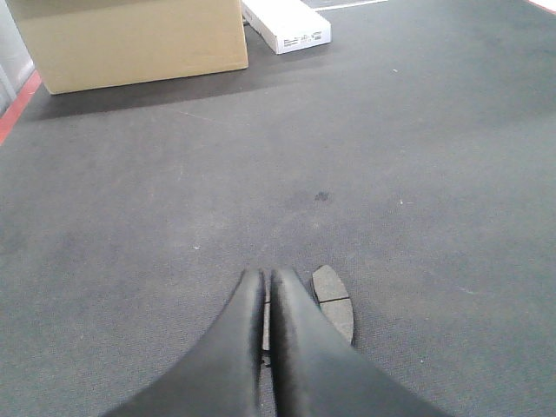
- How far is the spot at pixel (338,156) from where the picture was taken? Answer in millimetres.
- About 663 millimetres
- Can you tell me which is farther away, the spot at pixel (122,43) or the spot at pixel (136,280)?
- The spot at pixel (122,43)
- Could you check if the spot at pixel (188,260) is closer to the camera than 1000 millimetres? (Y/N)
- Y
